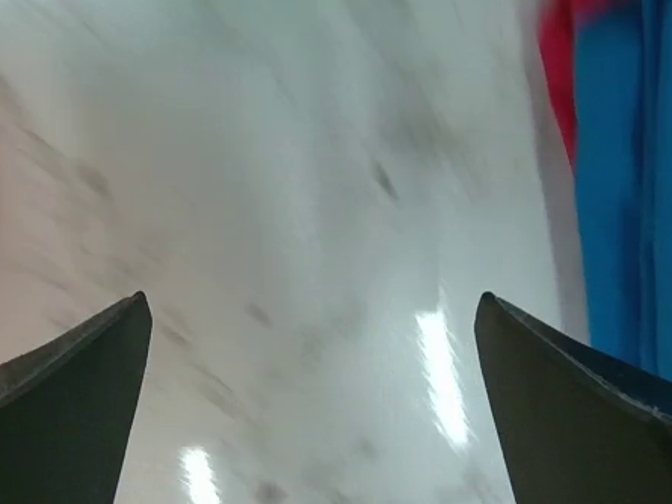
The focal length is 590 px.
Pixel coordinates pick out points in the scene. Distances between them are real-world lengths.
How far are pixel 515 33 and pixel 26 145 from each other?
9.53 inches

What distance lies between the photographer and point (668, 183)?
211 mm

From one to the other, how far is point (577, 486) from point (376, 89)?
0.21 metres

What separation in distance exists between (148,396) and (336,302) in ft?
0.34

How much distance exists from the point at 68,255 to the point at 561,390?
253 mm

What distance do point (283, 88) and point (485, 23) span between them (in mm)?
99

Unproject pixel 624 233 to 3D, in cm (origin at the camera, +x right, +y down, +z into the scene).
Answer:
(11.2, -0.7, 23.1)

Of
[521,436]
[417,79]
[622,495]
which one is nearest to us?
[622,495]

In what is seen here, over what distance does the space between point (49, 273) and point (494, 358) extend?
23.3cm

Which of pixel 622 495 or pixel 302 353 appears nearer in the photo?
pixel 622 495

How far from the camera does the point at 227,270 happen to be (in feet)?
0.93

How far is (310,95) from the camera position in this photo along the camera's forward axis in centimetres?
27.8

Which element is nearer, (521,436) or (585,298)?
(521,436)

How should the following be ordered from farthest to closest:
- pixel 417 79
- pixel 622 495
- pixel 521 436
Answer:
pixel 417 79, pixel 521 436, pixel 622 495

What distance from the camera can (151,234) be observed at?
0.28 m

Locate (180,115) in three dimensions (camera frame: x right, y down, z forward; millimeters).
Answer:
(-75, -66, 281)

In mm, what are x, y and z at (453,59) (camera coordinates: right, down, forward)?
(55, -90, 274)

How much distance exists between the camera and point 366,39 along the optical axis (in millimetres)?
275

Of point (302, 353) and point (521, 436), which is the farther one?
point (302, 353)

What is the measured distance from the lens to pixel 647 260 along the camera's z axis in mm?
223

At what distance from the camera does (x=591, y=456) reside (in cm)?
9.1

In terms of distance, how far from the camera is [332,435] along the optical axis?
28.7 centimetres

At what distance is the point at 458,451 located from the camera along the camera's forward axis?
0.28m
